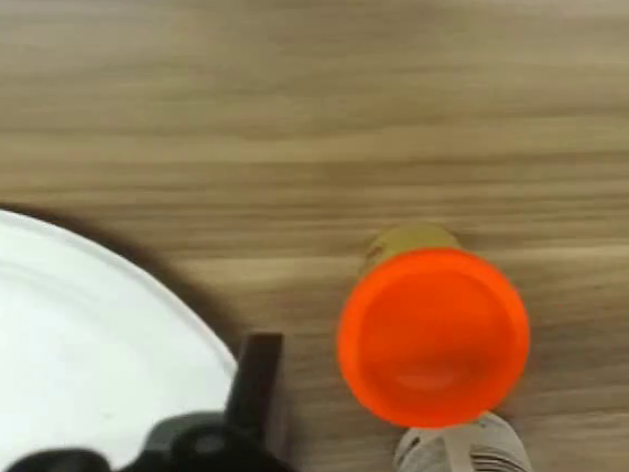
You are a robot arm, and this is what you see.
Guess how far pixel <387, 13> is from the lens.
24 cm
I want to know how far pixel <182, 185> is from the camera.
26 cm
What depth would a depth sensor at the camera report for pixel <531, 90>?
25 cm
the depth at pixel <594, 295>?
27 cm
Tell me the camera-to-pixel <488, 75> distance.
25 cm
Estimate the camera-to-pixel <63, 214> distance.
26 cm
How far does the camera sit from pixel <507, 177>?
26 cm
